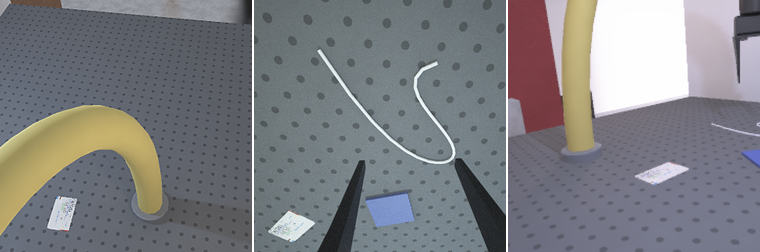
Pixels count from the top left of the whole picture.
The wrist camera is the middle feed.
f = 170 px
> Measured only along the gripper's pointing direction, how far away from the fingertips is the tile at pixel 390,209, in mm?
About 113 mm.
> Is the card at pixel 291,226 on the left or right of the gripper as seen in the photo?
Left.
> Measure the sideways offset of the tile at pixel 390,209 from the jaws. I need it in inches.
0.8 in left.
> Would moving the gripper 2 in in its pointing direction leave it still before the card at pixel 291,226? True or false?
True.
